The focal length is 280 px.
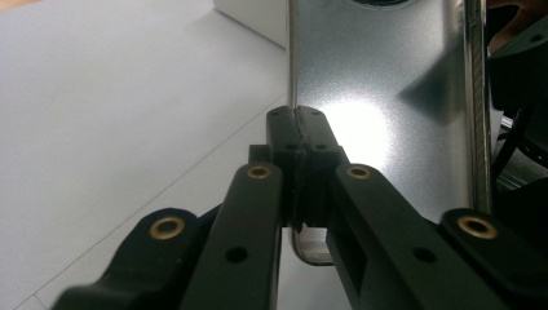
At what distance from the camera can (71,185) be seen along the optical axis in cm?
19.6

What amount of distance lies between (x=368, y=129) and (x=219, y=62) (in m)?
0.213

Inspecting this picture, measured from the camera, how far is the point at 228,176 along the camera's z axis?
21.9cm

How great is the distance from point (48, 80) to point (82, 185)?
12.7 cm

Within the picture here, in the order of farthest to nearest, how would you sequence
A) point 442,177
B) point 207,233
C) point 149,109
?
point 149,109 > point 442,177 > point 207,233

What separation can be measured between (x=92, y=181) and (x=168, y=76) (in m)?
0.129

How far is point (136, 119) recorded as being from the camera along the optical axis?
0.241m

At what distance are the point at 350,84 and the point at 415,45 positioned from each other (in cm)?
4.3

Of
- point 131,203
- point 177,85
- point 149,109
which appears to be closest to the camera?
point 131,203

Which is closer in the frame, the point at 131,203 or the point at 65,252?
the point at 65,252

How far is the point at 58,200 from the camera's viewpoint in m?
0.188

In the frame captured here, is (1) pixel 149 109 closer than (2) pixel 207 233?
No

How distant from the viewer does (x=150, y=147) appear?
0.225 meters

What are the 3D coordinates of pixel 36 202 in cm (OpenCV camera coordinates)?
(-15.8, 3.1, 18.5)

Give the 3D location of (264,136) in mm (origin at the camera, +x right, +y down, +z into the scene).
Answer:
(-9, -17, 250)

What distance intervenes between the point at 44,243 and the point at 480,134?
253 mm

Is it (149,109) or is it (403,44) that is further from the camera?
(149,109)

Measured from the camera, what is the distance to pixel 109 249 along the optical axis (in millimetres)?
173

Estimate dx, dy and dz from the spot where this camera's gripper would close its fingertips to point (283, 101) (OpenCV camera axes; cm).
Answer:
(0.5, -4.9, 17.4)

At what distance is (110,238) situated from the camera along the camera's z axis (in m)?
0.178

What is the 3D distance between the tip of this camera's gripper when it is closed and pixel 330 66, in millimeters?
69

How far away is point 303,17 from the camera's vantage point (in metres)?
0.162

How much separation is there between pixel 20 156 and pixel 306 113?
0.717 ft

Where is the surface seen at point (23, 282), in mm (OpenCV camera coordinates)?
(-141, 71, 157)

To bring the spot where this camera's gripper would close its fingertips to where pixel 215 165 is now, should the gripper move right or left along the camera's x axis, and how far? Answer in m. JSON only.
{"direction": "left", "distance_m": 0.051}

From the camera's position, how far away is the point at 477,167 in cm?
13.5

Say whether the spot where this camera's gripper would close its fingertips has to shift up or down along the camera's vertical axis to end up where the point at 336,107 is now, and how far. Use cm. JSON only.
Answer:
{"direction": "up", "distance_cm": 2.1}
